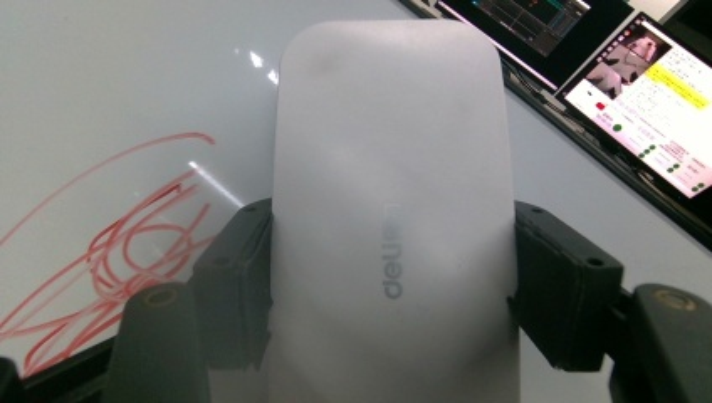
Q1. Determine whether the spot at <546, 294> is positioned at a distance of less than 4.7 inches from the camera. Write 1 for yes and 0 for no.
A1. 1

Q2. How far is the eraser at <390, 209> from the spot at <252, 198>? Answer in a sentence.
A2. The actual distance between the eraser at <390, 209> and the spot at <252, 198> is close to 2.2 inches.

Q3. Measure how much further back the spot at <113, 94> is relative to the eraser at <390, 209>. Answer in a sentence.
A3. Relative to the eraser at <390, 209>, the spot at <113, 94> is further back by 1.6 inches.

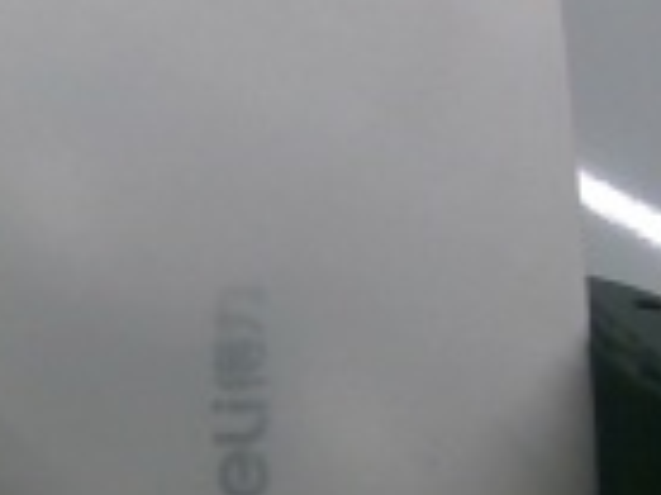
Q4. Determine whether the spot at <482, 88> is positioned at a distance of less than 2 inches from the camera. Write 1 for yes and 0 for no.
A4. 0

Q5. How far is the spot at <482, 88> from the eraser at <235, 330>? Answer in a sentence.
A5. The actual distance between the spot at <482, 88> and the eraser at <235, 330> is close to 1.3 inches.

